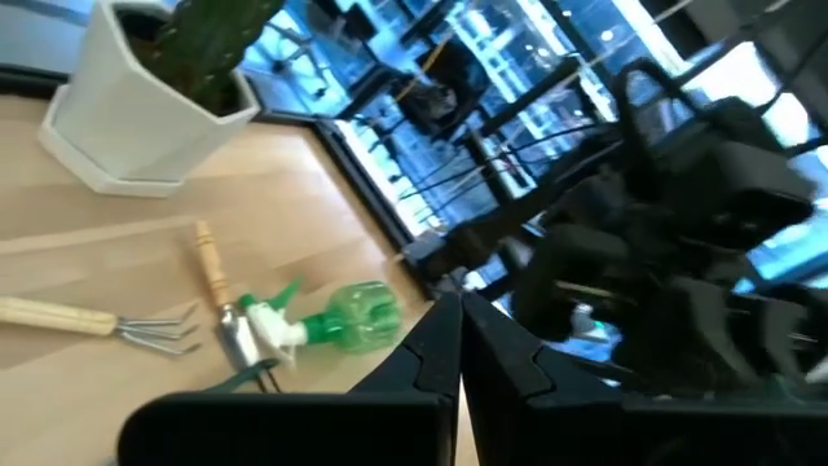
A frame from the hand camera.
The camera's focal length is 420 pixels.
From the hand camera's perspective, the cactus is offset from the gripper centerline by 3.8 inches up.
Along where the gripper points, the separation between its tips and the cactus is 11.4 inches.
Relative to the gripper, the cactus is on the left.
